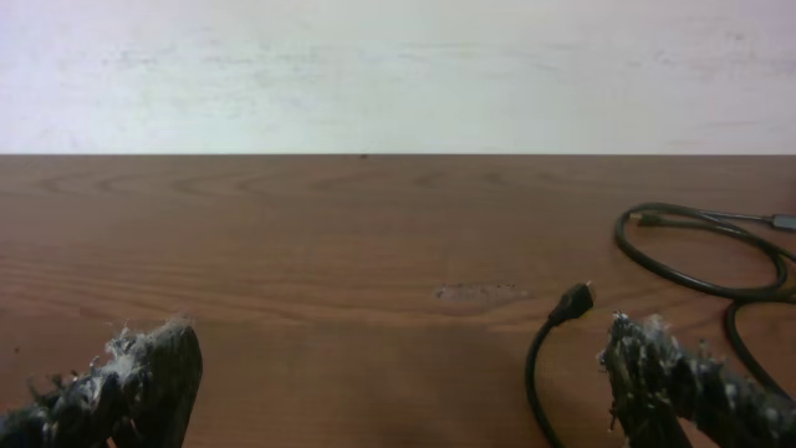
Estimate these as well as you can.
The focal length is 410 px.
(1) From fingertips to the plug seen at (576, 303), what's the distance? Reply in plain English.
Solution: From the end effector fingertips to the plug seen at (576, 303) it is 277 millimetres.
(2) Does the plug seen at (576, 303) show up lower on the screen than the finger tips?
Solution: No.
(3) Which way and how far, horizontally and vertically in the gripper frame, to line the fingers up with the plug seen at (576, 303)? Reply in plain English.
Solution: To center the plug seen at (576, 303) on the tool axis, the gripper moves 147 millimetres to the right and 124 millimetres down.
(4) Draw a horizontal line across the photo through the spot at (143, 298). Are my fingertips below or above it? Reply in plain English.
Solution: In the photo, the fingertips are below the spot at (143, 298).
